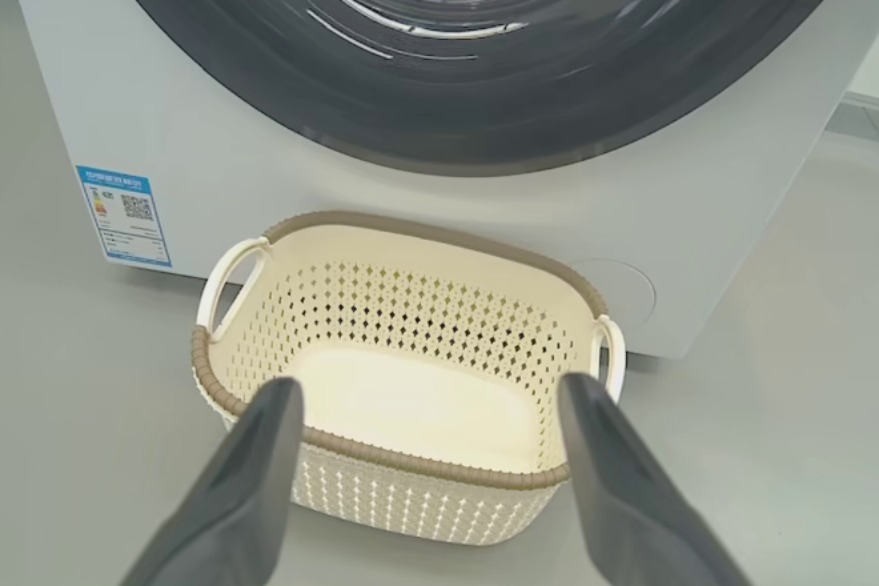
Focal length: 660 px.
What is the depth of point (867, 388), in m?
0.700
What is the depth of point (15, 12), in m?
1.013
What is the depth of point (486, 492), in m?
0.399
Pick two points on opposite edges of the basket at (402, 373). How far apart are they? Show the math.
Real size ≈ 24.4 cm
Edges: (367, 524), (437, 229)
Size in the image = √((437 - 367)² + (524 - 229)²) = 303 px
